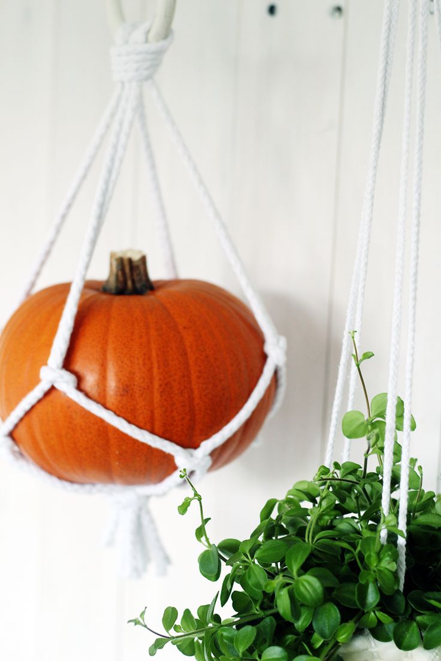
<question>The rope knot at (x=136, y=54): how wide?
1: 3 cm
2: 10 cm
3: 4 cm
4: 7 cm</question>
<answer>3</answer>
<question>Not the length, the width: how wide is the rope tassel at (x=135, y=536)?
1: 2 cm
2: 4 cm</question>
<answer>2</answer>
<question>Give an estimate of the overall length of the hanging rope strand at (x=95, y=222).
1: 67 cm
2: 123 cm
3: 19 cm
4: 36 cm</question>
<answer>3</answer>
